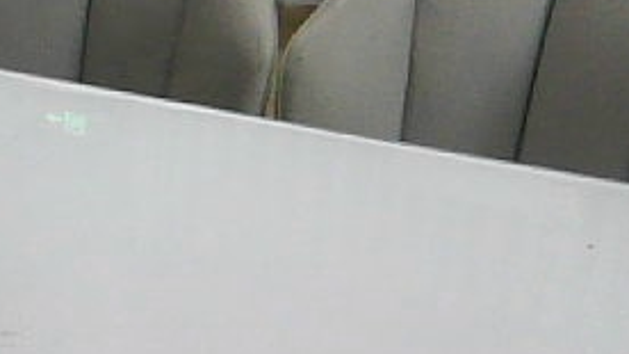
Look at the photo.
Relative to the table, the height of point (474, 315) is 0.0 centimeters.
